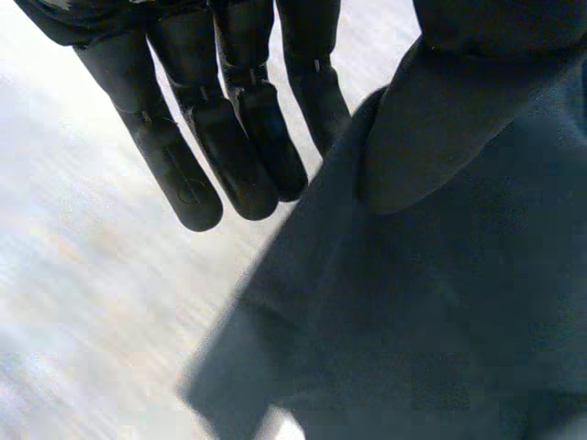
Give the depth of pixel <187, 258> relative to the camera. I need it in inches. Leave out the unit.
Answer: 22.6
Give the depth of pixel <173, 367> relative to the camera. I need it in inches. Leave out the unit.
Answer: 21.2
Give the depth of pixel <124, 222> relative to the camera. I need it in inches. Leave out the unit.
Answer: 22.6
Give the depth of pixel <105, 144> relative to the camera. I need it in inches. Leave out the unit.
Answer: 23.5
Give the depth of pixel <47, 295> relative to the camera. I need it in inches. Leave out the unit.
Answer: 21.2
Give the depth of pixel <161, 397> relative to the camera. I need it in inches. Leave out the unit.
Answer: 20.8
